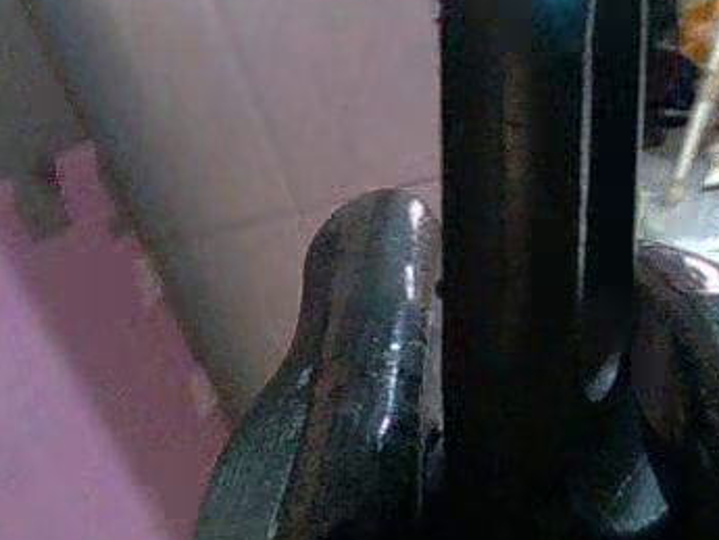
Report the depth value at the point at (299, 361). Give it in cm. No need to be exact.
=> Around 7cm
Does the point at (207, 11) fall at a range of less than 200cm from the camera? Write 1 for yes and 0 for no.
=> 1
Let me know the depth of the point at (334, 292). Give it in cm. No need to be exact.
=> Around 8cm
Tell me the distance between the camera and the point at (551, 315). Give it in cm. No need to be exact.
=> Around 6cm
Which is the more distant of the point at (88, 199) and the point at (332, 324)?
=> The point at (88, 199)
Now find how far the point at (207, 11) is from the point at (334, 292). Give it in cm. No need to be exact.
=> Around 66cm
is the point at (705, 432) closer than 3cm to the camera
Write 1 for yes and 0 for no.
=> 0
